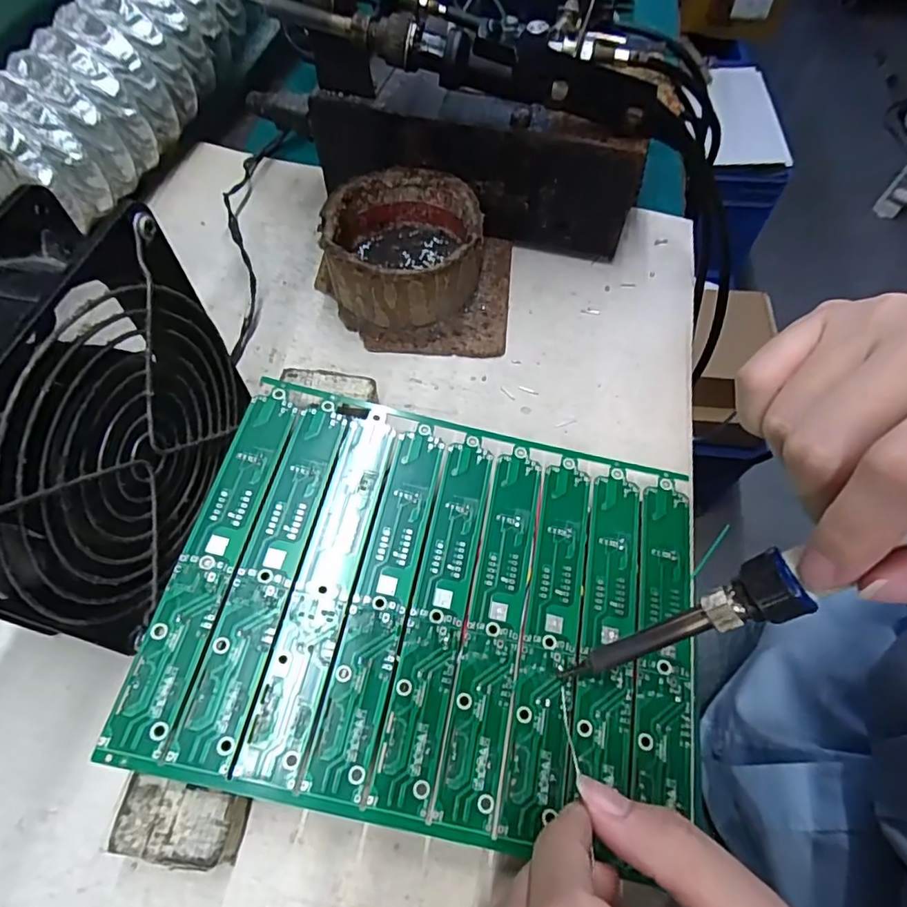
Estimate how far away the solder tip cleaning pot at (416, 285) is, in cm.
30.0
